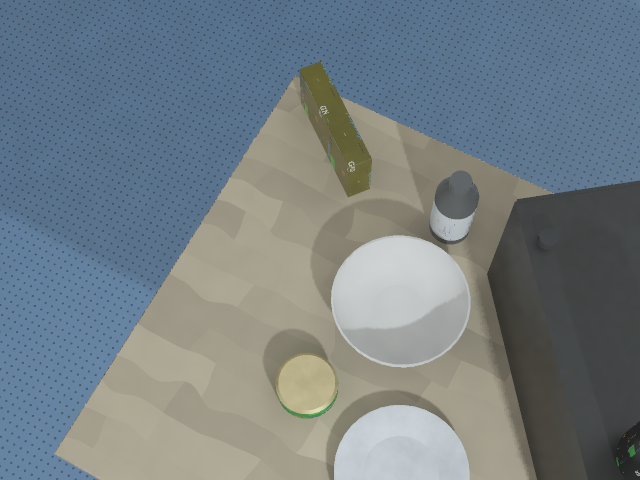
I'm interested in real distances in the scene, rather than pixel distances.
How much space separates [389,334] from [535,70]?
1.25m

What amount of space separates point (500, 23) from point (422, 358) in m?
1.36

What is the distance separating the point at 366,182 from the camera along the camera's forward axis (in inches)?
58.40

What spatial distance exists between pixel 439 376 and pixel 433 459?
0.12 meters

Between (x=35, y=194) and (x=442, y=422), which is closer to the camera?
(x=442, y=422)

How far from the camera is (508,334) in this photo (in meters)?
1.37

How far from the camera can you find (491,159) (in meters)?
2.36

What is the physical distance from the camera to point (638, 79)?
95.95 inches

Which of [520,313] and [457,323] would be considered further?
[457,323]

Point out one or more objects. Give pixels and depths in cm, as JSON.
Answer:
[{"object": "can", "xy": [307, 385], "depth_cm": 135.6}, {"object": "box", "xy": [335, 129], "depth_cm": 143.9}]

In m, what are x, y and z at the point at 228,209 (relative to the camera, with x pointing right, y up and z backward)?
(-0.136, 0.045, -1.499)

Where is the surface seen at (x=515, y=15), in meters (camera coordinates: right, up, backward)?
(0.489, 0.561, -2.515)

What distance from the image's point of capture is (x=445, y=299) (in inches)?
56.09

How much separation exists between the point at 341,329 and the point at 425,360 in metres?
0.12

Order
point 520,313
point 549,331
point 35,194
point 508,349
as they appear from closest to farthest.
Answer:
point 549,331 → point 520,313 → point 508,349 → point 35,194

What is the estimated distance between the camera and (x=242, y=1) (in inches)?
100.09

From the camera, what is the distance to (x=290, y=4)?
8.323 feet

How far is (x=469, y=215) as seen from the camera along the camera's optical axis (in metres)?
1.39
